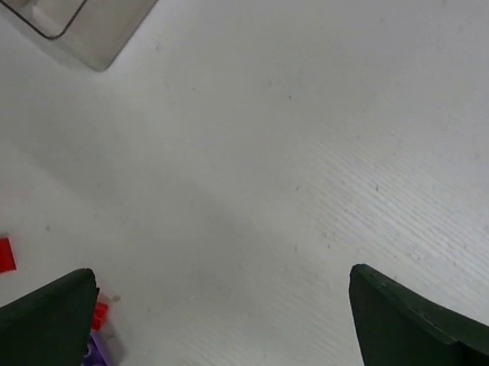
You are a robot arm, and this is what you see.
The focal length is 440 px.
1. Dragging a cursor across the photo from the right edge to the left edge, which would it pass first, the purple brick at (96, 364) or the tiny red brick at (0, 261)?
the purple brick
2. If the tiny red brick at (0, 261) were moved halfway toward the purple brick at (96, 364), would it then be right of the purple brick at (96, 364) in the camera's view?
no
